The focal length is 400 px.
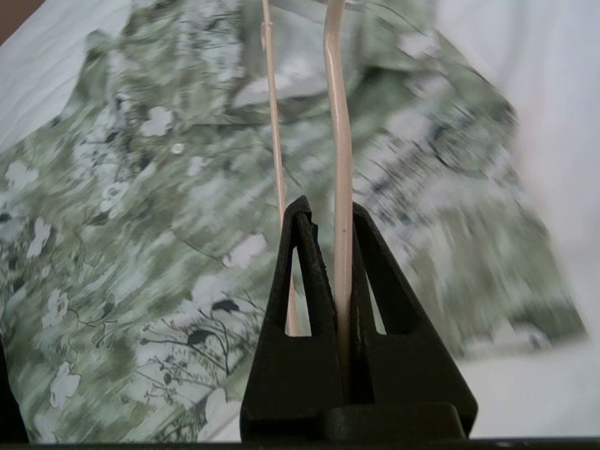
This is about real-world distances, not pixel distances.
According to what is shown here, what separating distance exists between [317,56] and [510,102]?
0.193 m

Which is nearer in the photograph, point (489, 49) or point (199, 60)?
point (489, 49)

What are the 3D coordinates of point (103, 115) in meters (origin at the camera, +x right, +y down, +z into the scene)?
(-0.259, -0.144, 0.526)

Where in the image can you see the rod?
[337, 125]

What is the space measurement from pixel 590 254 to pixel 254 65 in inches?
13.62

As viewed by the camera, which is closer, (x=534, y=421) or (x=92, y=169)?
(x=534, y=421)

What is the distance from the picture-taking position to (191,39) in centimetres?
49.1

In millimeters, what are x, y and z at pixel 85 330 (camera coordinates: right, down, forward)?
(-203, 100, 378)

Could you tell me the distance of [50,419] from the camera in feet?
1.183

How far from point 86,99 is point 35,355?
1.105 ft

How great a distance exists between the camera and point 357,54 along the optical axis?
13.26 inches

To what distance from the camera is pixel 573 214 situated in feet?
0.797

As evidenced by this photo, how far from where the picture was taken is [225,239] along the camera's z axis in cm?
35.8

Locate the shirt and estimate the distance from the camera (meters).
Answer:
[158, 219], 0.395 meters

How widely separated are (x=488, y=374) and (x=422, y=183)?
12.9cm

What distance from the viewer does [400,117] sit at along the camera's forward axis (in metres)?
0.326

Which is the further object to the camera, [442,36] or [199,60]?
[199,60]

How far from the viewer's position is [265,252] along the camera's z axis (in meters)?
0.334

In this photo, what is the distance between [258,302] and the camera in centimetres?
31.5
